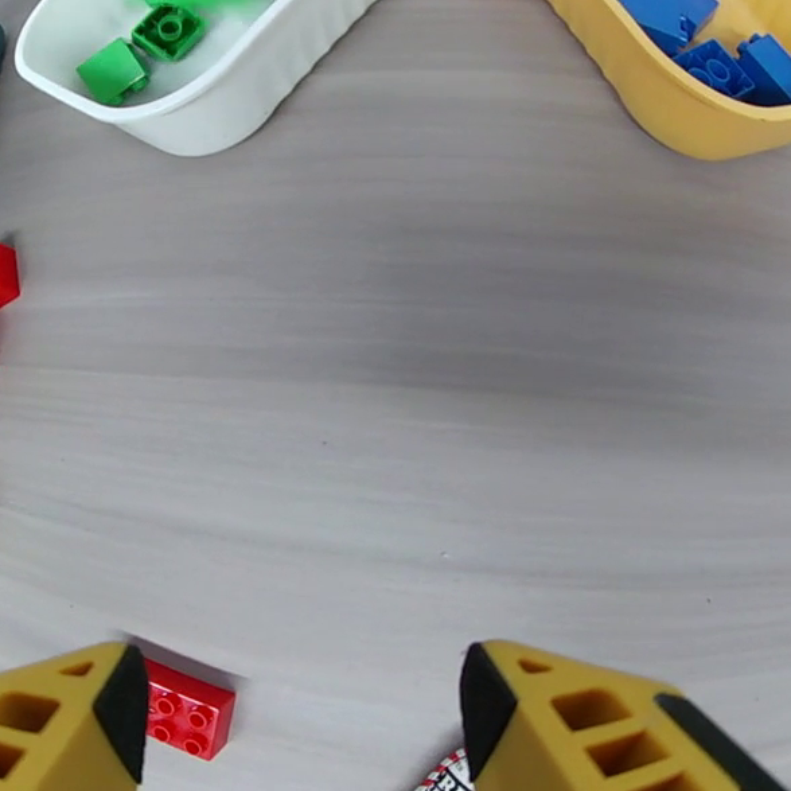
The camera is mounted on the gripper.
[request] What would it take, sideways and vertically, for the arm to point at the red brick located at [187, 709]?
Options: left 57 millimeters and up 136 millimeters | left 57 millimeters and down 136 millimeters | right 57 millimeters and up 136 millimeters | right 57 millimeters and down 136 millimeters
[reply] left 57 millimeters and down 136 millimeters
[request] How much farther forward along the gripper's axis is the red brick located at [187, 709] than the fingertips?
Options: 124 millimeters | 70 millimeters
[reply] 70 millimeters
